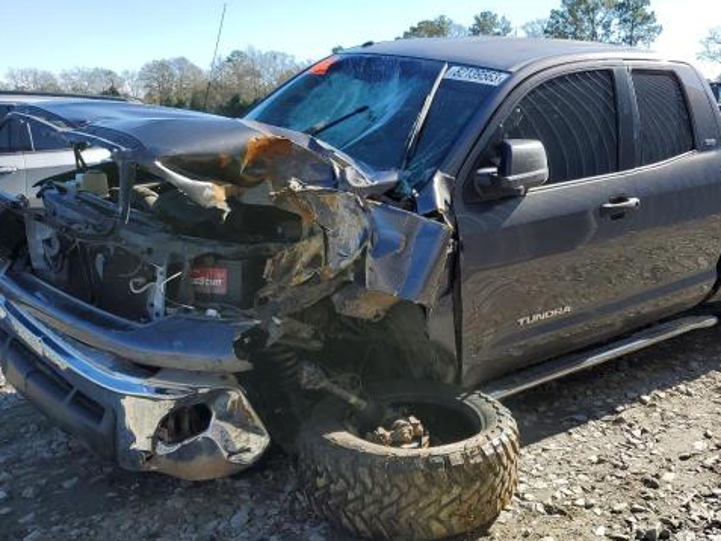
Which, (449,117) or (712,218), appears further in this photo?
(712,218)

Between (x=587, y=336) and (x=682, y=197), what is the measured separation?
963mm

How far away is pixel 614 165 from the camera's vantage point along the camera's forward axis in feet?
13.4

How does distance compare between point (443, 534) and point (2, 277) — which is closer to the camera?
point (443, 534)

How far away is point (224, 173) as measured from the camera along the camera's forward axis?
296 cm

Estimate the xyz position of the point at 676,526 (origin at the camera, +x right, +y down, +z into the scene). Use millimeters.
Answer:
(1312, 1065, 3244)

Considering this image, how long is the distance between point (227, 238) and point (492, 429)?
134cm

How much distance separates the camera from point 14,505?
351 cm

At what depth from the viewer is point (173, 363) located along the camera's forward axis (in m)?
2.89

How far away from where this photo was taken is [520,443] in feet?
13.2

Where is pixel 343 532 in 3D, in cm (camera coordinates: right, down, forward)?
(-7, 105, 321)

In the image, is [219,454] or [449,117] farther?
[449,117]

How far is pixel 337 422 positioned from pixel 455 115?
1.46 metres

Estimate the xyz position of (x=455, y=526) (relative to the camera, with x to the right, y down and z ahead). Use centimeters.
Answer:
(37, 99, 308)

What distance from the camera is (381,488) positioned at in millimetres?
3010

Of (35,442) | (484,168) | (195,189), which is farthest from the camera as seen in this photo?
(35,442)

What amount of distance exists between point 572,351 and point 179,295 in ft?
6.83

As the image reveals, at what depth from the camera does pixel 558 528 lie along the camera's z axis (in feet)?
10.7

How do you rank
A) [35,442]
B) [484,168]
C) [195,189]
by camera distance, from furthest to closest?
[35,442] > [484,168] > [195,189]

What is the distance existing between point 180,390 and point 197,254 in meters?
0.54

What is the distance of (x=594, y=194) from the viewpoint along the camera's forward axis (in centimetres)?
390

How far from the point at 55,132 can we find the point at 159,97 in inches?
578

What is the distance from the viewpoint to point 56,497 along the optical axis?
140 inches
